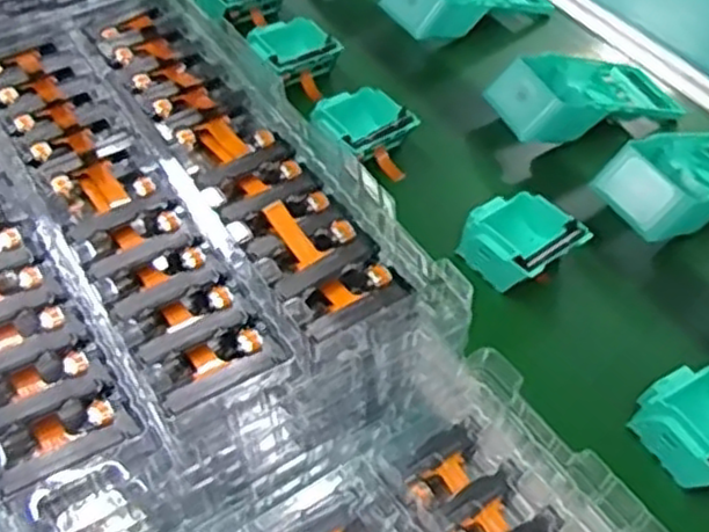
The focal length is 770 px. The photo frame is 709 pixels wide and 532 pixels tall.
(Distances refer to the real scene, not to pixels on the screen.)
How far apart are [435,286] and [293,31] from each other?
0.412 m

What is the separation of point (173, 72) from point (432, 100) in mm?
304

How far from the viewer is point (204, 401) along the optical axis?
1.246ft

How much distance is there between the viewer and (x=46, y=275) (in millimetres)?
422

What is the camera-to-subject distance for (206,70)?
0.554 metres

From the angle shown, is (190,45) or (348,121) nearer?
(190,45)

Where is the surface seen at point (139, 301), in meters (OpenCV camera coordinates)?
(-0.119, 0.020, 0.421)

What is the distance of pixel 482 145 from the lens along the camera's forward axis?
73.5 centimetres

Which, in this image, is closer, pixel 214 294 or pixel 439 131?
pixel 214 294

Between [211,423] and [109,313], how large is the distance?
86 millimetres

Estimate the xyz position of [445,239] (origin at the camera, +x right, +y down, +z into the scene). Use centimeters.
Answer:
(7.5, -2.1, 64.0)

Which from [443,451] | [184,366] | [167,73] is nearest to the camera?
[184,366]

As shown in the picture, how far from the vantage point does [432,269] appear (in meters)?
0.447

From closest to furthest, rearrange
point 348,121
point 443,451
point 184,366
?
point 184,366
point 443,451
point 348,121

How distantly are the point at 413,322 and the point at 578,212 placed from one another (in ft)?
1.079

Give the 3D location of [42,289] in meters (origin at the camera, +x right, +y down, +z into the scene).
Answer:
(-0.171, 0.013, 0.416)

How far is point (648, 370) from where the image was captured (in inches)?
22.47

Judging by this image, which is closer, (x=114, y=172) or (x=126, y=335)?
(x=126, y=335)

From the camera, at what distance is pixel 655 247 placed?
653mm

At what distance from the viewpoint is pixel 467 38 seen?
844 millimetres

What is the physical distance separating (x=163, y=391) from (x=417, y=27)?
0.538 meters

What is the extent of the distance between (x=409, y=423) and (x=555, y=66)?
45.4cm

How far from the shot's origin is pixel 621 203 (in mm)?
642
